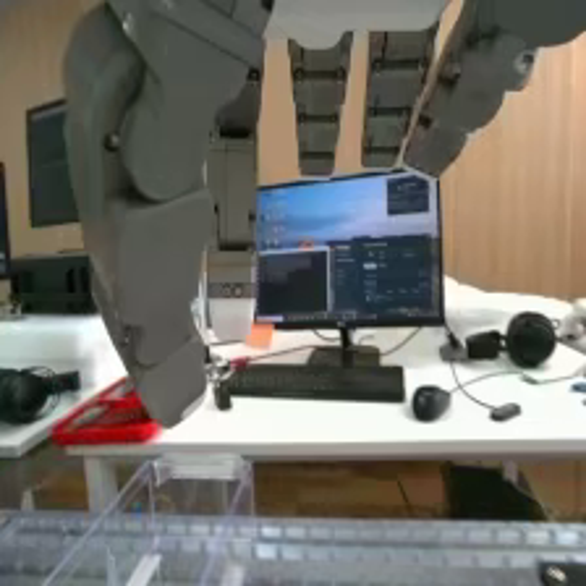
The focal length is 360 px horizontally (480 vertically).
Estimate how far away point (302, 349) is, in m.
1.143
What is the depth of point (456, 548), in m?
0.315
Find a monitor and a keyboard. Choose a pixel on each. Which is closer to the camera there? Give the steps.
Monitor: pixel (359, 252), depth ≈ 98.8 cm
Keyboard: pixel (270, 380), depth ≈ 88.8 cm
Depths: 88.8 < 98.8
Closer to the camera: keyboard
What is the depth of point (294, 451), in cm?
64.3
